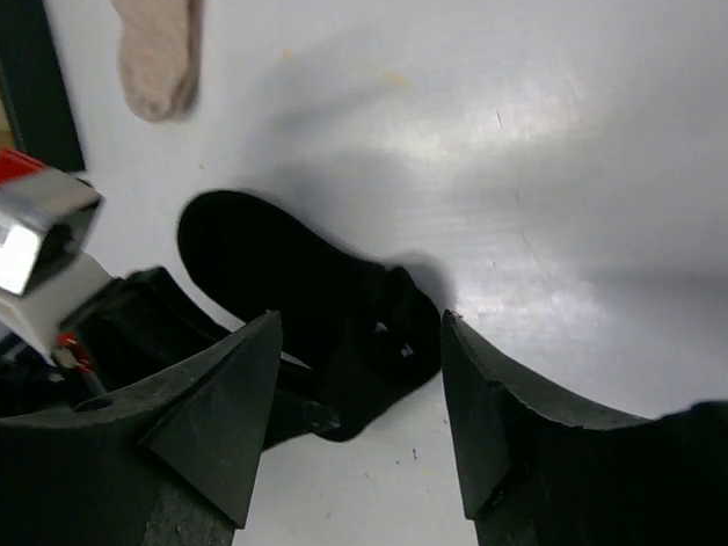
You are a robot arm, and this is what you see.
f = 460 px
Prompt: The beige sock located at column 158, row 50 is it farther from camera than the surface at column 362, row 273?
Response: yes

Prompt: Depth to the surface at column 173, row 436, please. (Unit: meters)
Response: 0.074 m

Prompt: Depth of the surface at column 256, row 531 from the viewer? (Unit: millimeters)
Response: 391 mm

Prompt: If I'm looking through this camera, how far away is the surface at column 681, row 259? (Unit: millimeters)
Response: 148 mm

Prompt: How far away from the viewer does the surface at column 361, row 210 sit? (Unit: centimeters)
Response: 23.0 cm

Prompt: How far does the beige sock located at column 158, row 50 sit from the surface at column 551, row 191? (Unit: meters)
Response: 0.262 m

